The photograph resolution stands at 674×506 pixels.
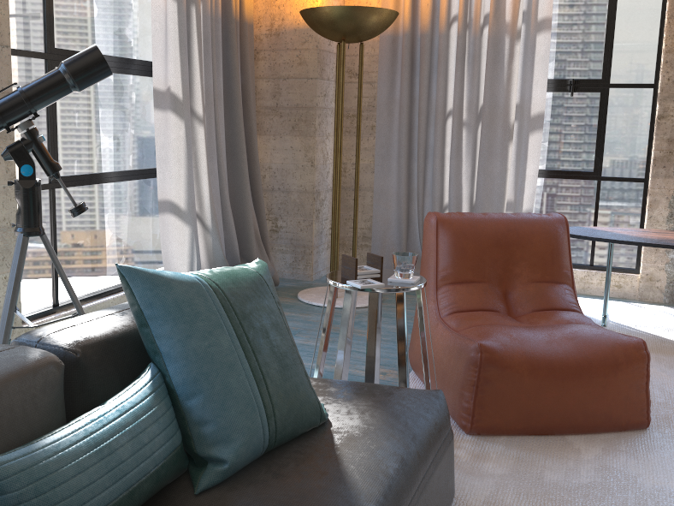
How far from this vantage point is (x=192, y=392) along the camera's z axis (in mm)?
1638

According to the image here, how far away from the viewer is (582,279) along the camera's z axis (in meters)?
5.41

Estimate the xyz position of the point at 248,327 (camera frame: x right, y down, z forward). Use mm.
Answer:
(-209, 175, 1778)

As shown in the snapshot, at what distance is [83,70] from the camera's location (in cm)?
257

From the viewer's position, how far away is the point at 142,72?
170 inches

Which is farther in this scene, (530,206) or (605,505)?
(530,206)

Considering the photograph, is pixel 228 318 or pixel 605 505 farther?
pixel 605 505

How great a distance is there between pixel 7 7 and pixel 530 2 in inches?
132

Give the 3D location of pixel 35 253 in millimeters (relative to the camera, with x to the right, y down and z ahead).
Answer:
(-1471, 0, 3632)

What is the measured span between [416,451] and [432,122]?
3.81m

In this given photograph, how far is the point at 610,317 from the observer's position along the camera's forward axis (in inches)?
187

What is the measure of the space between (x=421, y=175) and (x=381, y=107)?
0.59 m

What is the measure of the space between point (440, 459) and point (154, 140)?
301cm

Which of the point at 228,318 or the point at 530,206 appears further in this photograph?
the point at 530,206

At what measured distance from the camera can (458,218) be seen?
3451mm

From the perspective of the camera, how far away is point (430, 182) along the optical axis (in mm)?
5483

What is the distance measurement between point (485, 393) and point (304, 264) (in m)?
2.85

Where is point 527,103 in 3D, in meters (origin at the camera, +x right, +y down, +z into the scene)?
(1.27, -1.00, 5.15)

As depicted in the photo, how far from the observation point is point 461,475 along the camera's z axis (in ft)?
8.37

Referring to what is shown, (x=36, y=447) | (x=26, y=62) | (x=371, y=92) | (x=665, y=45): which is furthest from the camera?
(x=371, y=92)

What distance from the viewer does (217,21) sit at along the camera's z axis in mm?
4660

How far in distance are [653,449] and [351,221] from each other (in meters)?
3.41

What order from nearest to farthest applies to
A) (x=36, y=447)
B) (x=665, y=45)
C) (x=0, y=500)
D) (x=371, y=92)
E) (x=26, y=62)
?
(x=0, y=500) < (x=36, y=447) < (x=26, y=62) < (x=665, y=45) < (x=371, y=92)
